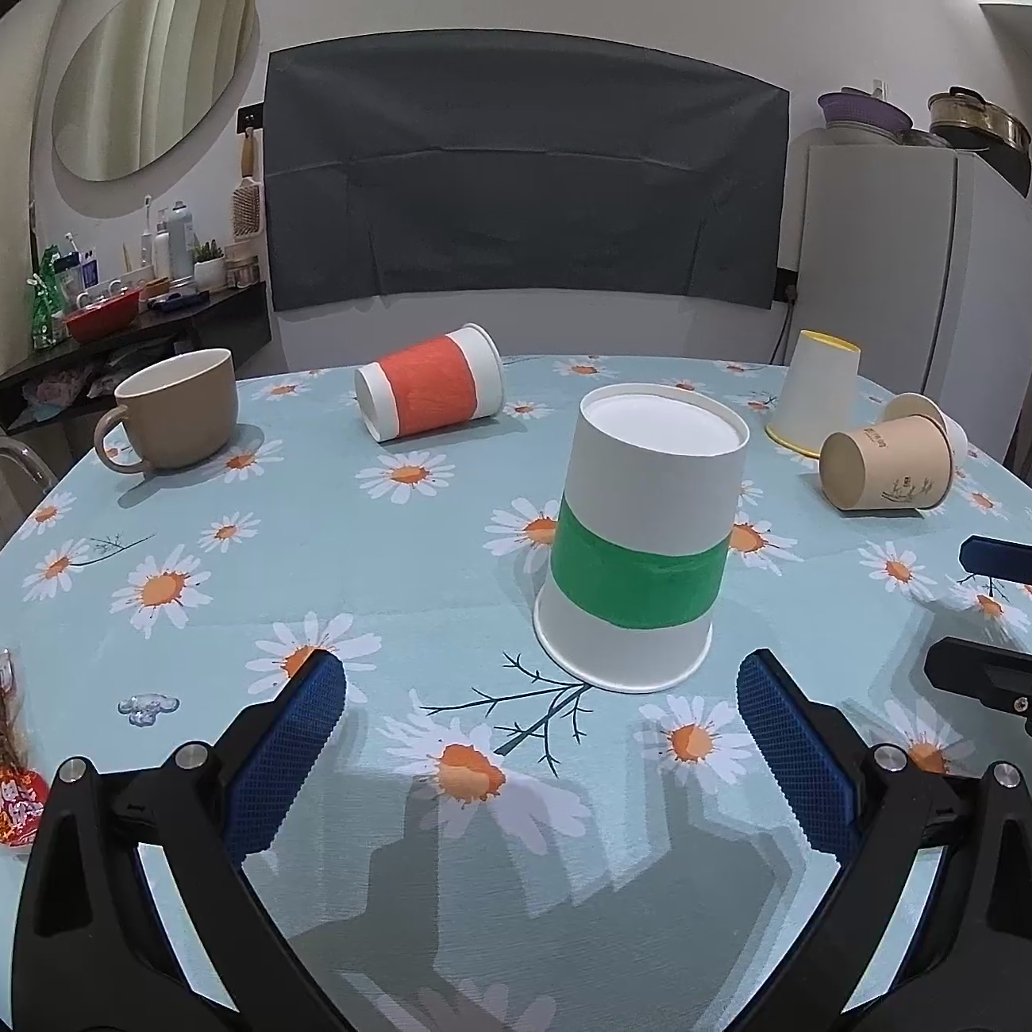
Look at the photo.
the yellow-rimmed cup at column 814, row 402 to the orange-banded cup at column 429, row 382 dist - 28.8 centimeters.
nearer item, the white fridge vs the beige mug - The beige mug.
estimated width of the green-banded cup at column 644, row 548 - 5.6 centimeters.
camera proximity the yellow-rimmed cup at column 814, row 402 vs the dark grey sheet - The yellow-rimmed cup.
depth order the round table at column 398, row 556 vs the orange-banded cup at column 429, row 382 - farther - The orange-banded cup.
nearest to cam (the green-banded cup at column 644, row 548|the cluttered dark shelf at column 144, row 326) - The green-banded cup.
